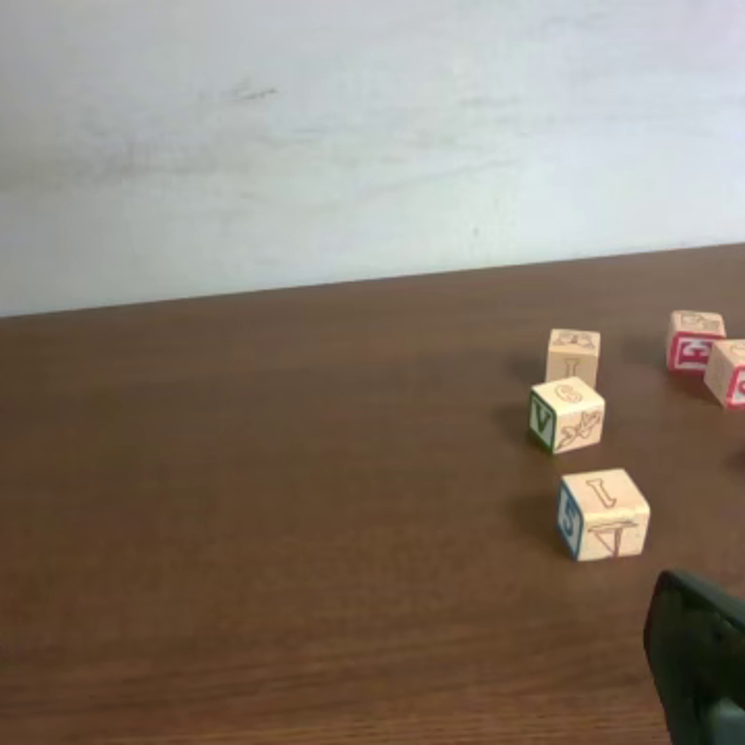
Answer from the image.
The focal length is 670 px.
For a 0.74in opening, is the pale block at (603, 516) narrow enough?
no
